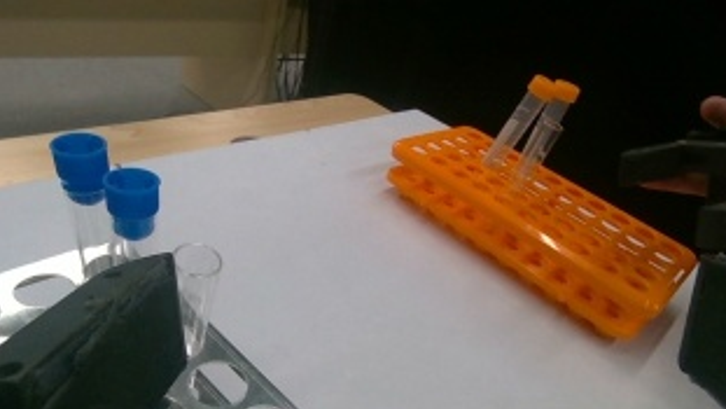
As a diptych made by cutting this image in two, which panel shows the orange rack at (603, 265), left or right? -> right
Counting pixel columns from the left edge, does the blue cap at (131, 185) come before the middle column? -> yes
To set a cup down as far from the orange rack at (603, 265) as possible, which side of the image should it go on, right or left? -> left
